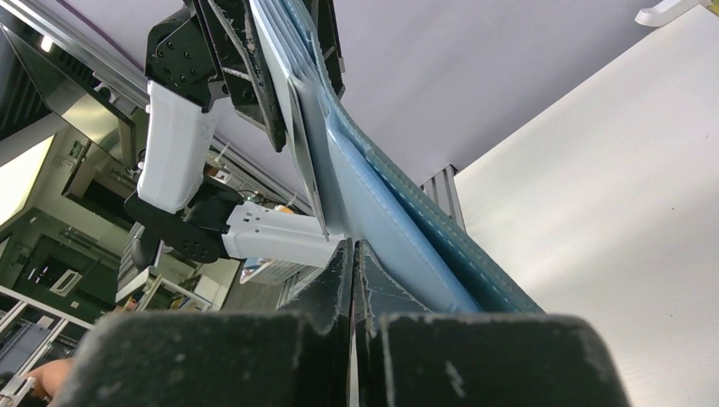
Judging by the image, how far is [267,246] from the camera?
455mm

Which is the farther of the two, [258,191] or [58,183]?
[58,183]

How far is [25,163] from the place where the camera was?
379.7 centimetres

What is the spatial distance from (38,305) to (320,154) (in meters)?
3.959

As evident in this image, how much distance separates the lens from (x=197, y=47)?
0.917 ft

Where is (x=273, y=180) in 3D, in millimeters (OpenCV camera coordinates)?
(-181, -53, 788)

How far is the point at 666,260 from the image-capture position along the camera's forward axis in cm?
33.9

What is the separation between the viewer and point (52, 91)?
2.067 ft

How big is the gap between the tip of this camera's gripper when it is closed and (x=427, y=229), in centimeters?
4.3

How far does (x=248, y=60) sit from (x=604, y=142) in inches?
19.27

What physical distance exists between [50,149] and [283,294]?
15.327 ft

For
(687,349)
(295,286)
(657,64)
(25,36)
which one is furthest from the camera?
(295,286)

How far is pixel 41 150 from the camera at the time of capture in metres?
3.951

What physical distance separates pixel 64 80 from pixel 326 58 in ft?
1.854

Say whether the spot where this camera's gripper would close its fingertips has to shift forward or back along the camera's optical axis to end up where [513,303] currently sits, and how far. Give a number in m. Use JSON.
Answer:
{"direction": "back", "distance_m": 0.046}

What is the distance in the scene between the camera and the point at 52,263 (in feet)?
13.362

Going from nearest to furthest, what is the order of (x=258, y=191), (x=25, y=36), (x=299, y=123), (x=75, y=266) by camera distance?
1. (x=299, y=123)
2. (x=25, y=36)
3. (x=258, y=191)
4. (x=75, y=266)

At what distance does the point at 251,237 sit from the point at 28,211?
4.986m

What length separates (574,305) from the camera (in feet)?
1.244

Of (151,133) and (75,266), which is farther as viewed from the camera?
(75,266)

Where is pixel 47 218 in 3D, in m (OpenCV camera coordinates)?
(-3.508, 0.152, 4.101)

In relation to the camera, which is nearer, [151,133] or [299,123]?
[299,123]

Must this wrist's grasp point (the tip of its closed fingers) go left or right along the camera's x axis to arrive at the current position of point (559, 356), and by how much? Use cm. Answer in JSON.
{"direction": "right", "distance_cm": 1.9}

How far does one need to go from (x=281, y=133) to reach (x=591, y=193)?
0.433 m

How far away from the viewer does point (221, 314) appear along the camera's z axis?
0.035 metres

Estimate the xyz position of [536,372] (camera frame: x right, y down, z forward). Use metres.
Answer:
(0.015, 0.014, 0.031)

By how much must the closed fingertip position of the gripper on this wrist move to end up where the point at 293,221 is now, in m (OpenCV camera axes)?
(-0.080, 0.005, 0.320)
